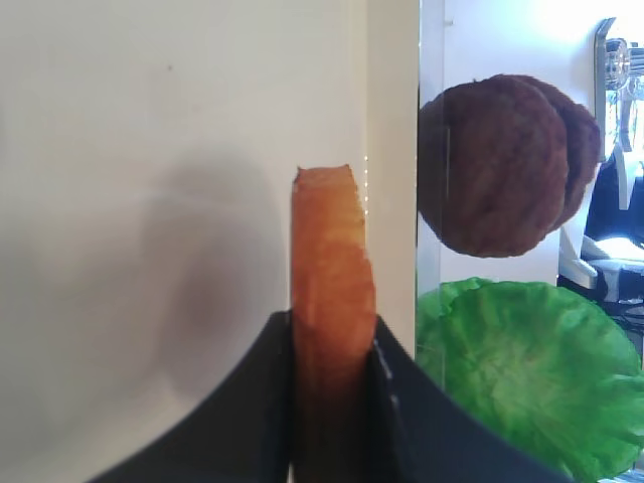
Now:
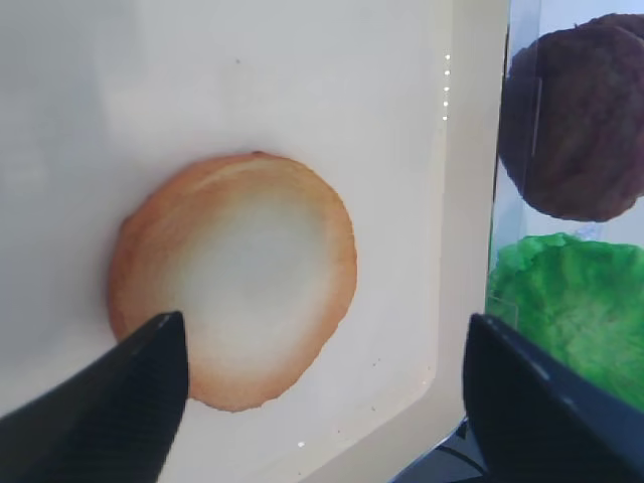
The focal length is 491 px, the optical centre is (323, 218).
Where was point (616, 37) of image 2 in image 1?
[514, 85]
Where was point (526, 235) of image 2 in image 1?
[442, 283]
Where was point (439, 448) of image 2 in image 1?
out of view
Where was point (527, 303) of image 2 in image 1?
[450, 351]
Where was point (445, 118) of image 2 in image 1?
[366, 161]
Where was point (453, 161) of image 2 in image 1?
[376, 204]
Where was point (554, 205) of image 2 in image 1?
[472, 244]
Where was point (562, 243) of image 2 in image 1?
[477, 286]
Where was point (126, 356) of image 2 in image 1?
on the gripper
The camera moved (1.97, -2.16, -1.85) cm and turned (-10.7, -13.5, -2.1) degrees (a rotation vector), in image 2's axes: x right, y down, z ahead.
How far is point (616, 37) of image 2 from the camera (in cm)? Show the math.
Same point in image 1: (514, 85)
Lens distortion: small
Corrected for the turn = (514, 85) rotated by (10.7, 13.5, 2.1) degrees = (695, -37)
Parallax in x = 695 − 616 = 79 px
Pixels from centre = 695 − 323 = 372 px
Depth = (focal length × move right − pixels from centre × move ahead) / parallax = (491 × 1.97 − 372 × (-1.85)) / 79 = (967.27 − (-688.2)) / 79 = 1655.47 / 79 = 21.0 cm
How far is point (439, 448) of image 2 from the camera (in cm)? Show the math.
Same point in image 1: out of view, so can't triangulate
Estimated depth ≈ 28.6 cm
